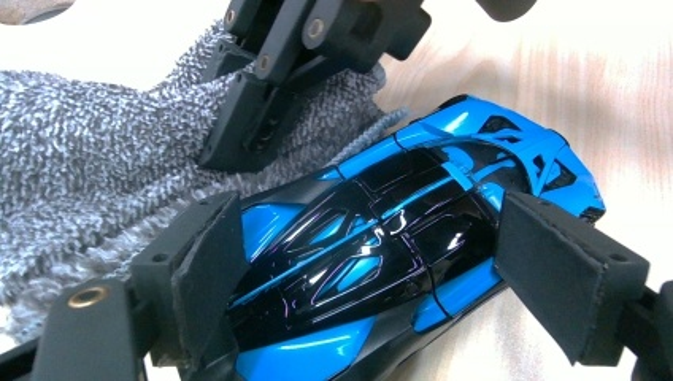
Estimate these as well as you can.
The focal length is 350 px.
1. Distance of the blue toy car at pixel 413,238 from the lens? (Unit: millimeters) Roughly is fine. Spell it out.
ninety-eight millimetres
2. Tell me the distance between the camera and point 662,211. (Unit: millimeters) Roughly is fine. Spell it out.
one hundred thirty-eight millimetres
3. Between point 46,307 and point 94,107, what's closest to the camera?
point 46,307
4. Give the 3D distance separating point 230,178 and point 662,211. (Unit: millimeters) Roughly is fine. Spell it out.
one hundred seventy millimetres
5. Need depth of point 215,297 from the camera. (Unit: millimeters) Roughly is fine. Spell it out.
seventy-three millimetres
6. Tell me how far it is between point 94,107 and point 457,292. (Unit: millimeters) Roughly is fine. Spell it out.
one hundred twenty-five millimetres
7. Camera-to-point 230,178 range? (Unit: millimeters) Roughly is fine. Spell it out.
one hundred twenty-four millimetres
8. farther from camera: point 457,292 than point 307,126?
nope
